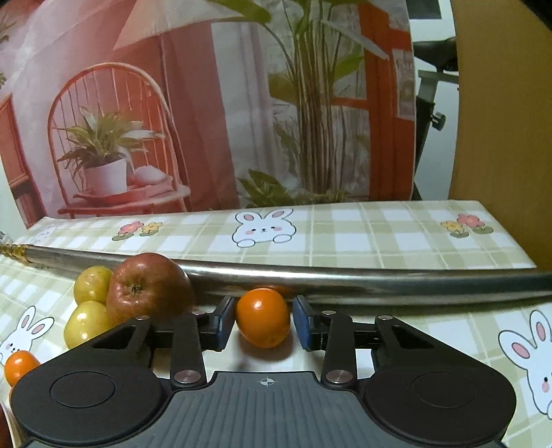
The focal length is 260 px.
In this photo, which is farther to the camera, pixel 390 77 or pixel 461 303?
pixel 390 77

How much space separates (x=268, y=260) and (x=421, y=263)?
14.9 cm

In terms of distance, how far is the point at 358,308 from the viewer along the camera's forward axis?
0.178 m

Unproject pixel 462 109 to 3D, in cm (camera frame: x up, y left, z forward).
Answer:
(20.2, -29.9, 27.0)

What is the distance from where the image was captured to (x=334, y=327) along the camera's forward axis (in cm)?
8.6

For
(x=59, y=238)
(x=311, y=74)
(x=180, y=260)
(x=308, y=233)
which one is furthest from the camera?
(x=311, y=74)

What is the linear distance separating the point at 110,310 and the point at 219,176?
0.445 meters

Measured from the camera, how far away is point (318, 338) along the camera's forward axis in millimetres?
94

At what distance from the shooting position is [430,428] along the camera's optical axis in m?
0.034

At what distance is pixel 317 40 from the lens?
1.209 ft

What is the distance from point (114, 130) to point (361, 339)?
632 millimetres

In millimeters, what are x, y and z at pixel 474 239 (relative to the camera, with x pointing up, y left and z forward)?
(2, -237, 224)

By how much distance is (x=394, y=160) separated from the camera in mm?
481

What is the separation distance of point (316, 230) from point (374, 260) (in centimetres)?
7.9

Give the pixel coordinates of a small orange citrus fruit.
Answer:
[20, 366]

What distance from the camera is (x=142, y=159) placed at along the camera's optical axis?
528 mm

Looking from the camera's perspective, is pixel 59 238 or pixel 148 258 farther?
pixel 59 238

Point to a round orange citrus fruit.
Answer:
(264, 319)

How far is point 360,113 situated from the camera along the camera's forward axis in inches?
17.30
